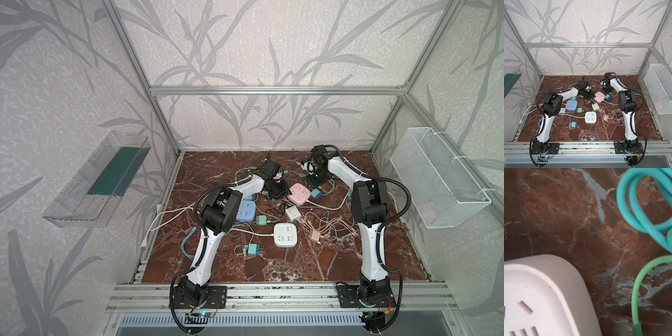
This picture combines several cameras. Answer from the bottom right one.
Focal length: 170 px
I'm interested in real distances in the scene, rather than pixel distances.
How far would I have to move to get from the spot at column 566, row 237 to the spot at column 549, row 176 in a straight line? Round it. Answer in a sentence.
The estimated distance from the spot at column 549, row 176 to the spot at column 566, row 237 is 3 cm.
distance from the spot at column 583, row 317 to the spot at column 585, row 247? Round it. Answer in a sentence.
A straight line from the spot at column 583, row 317 to the spot at column 585, row 247 would be 4 cm long.
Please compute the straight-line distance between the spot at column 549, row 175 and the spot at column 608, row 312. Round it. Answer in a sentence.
Taking depth into account, the spot at column 549, row 175 and the spot at column 608, row 312 are 9 cm apart.
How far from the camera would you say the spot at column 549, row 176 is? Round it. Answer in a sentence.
Seen from the camera, the spot at column 549, row 176 lies at a depth of 12 cm.
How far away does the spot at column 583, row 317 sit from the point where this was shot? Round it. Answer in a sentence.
The estimated depth of the spot at column 583, row 317 from the camera is 10 cm.
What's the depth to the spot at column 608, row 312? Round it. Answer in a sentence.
Along the camera's viewing axis, the spot at column 608, row 312 is 12 cm out.
